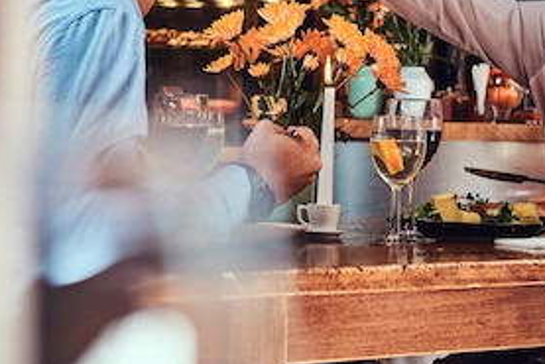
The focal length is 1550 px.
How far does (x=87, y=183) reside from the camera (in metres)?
0.69

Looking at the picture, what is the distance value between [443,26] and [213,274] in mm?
2283

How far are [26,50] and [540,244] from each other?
5.57ft

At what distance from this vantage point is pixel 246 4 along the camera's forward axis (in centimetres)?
613

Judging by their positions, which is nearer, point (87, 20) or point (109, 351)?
point (109, 351)

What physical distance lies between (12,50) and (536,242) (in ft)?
5.65

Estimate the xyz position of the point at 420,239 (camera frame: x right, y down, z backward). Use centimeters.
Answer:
(21, 8, -225)

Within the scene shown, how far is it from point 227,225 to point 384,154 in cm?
27

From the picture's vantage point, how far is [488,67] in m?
4.54

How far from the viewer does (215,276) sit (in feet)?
2.39

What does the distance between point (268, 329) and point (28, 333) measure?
1256mm

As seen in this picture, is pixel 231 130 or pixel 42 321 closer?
pixel 42 321

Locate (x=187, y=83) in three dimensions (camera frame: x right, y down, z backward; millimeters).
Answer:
(-327, -381, -6016)

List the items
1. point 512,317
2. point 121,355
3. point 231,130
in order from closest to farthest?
1. point 121,355
2. point 512,317
3. point 231,130

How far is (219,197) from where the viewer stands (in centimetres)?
198

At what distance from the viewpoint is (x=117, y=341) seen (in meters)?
0.60

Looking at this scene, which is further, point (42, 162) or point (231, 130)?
point (231, 130)

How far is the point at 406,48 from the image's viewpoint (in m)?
4.38

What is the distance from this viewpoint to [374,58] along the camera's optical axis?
2.37m

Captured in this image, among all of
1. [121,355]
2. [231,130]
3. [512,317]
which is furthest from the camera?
[231,130]

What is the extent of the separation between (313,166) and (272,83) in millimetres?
213

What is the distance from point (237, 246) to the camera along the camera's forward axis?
189 centimetres

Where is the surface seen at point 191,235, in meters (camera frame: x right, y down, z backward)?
(-0.03, 0.02, -0.68)
